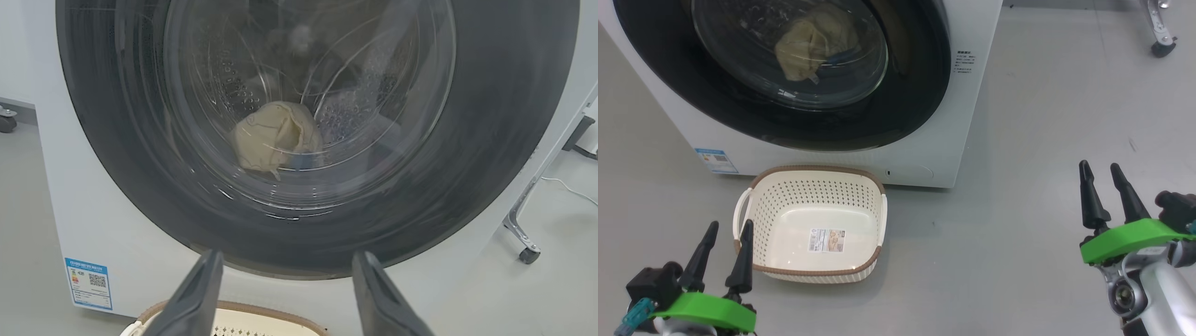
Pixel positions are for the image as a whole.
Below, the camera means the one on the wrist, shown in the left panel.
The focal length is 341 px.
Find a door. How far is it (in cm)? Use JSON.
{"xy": [501, 143], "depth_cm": 33.5}
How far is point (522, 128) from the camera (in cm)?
32.4
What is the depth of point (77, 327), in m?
0.577
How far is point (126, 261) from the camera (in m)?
0.506
